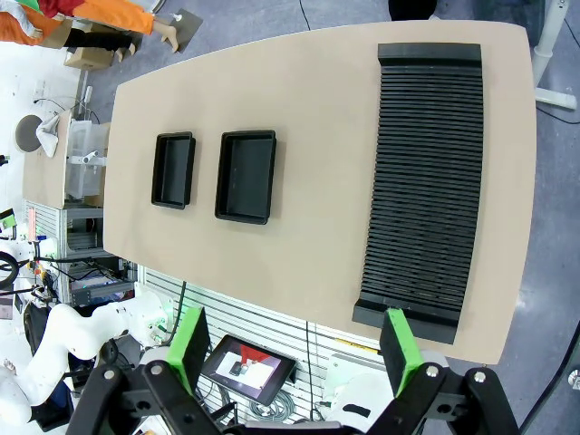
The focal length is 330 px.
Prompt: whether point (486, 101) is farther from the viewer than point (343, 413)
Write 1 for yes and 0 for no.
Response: 0

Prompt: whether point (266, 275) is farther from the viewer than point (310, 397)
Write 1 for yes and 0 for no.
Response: 0

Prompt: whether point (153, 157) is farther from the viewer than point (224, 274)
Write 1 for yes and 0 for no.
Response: 1

